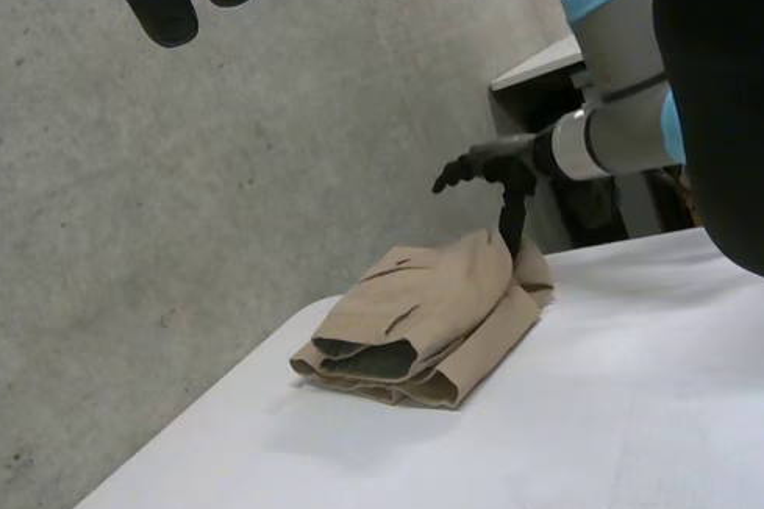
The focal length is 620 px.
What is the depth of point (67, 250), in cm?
67.0
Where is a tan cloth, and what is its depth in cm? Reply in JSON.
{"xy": [433, 317], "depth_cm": 55.2}
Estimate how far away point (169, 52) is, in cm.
84.6
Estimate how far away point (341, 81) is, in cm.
116.7
